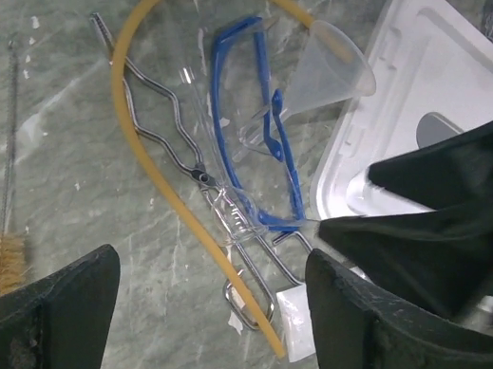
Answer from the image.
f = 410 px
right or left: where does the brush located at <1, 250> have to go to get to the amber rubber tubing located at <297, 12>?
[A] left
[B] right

B

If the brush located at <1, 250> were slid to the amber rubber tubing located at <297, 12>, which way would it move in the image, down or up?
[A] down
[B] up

B

